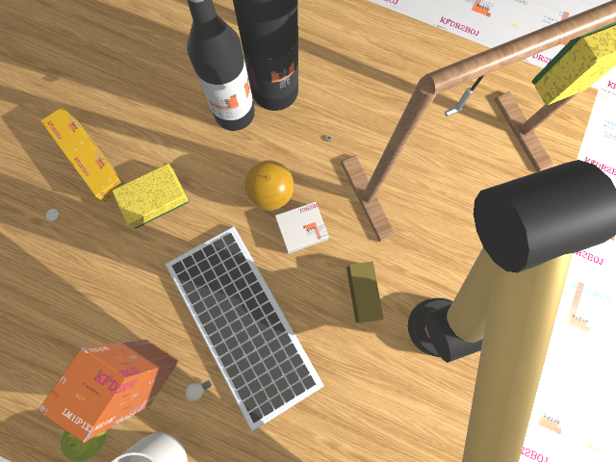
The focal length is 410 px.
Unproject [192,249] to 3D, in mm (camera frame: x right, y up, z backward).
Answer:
(-195, -32, -690)

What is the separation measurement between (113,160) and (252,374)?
1.473 feet

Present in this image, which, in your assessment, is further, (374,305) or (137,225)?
(137,225)

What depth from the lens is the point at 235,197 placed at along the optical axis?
2.378 feet

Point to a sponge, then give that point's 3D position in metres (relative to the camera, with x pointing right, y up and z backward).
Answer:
(577, 64), at (0.283, 0.174, -0.430)

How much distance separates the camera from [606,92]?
1.723 m

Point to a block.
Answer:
(365,292)

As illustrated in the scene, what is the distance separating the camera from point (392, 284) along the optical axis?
0.698m

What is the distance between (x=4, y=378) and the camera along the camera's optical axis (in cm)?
65.2

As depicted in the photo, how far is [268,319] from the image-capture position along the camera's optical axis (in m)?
0.664

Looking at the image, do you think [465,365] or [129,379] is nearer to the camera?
[129,379]

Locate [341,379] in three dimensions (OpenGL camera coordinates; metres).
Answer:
(0.054, -0.240, -0.663)

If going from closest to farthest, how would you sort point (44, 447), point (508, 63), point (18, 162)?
point (508, 63)
point (44, 447)
point (18, 162)

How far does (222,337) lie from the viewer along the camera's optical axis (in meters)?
0.660

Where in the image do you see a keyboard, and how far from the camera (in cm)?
(243,327), 66.3 cm

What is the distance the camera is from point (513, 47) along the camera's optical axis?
14.92 inches

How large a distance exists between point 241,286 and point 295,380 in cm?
17.2

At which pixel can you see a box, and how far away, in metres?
(107, 386), 0.459 metres

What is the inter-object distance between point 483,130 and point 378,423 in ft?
1.801

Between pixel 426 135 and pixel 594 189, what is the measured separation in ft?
1.578

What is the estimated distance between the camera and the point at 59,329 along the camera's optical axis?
2.200ft
